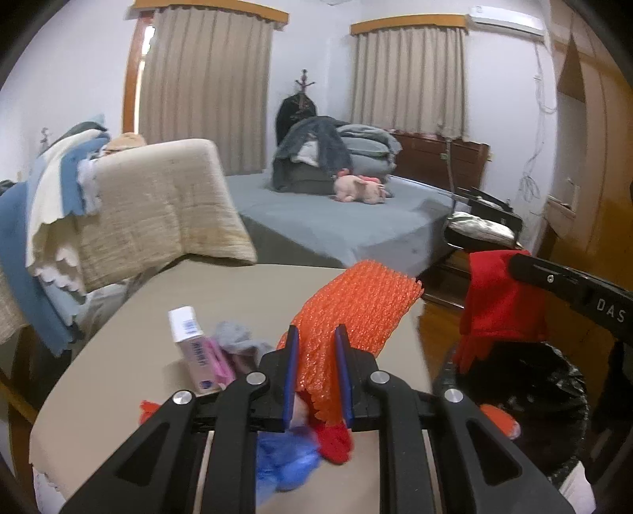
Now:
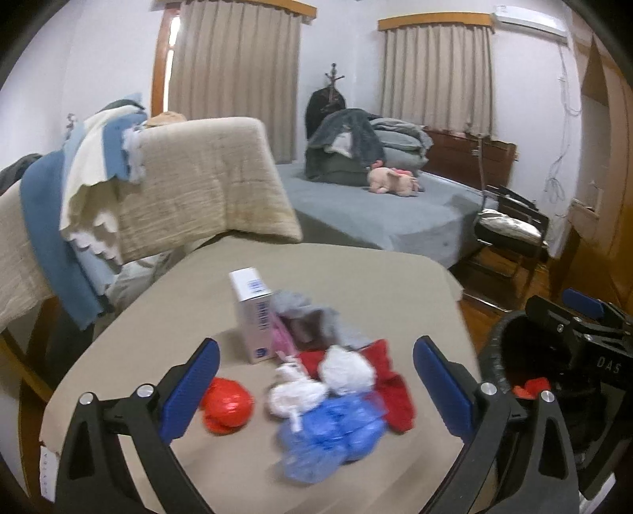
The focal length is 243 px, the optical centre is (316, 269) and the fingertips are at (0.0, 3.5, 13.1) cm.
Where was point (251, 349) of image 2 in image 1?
[197, 381]
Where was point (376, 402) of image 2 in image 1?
[309, 436]
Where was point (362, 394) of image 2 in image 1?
[294, 429]
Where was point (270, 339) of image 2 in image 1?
[211, 372]
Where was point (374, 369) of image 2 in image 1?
[307, 405]
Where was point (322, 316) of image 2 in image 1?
[257, 352]
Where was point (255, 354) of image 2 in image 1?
[201, 385]
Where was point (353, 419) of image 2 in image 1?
[284, 453]
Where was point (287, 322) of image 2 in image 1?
[229, 355]
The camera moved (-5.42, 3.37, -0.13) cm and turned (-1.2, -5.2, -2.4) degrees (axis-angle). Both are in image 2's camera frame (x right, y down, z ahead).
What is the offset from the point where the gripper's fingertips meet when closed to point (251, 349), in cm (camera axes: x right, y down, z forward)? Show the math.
Same point in image 1: (197, 381)
Lens distortion: too large to triangulate
Depth ≈ 26.4 cm
Right of the camera ≈ -7.6 cm
Down from the camera ≈ 9.3 cm
Offset = (right, down, depth) − fingertips = (-7.6, 9.3, 26.4) − (0.0, 3.5, 13.1) = (-7.6, 5.8, 13.3) cm
Would the fingertips close on that exact spot? no
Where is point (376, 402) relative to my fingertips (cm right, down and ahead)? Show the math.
Same point in image 1: (309, 436)
Lens distortion: too large to triangulate
Depth ≈ 20.5 cm
Right of the camera ≈ 5.8 cm
Down from the camera ≈ 12.9 cm
Offset = (right, down, depth) − fingertips = (5.8, 12.9, 20.5) − (0.0, 3.5, 13.1) = (5.8, 9.4, 7.4) cm
Would the fingertips close on that exact spot? no
